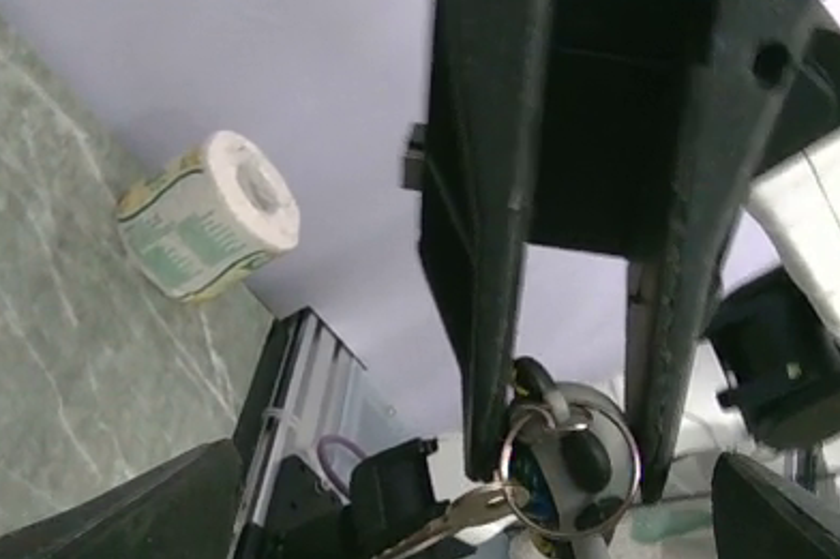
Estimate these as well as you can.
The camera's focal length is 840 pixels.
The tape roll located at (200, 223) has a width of 0.13 m.
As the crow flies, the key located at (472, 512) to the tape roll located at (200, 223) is 0.28 m.
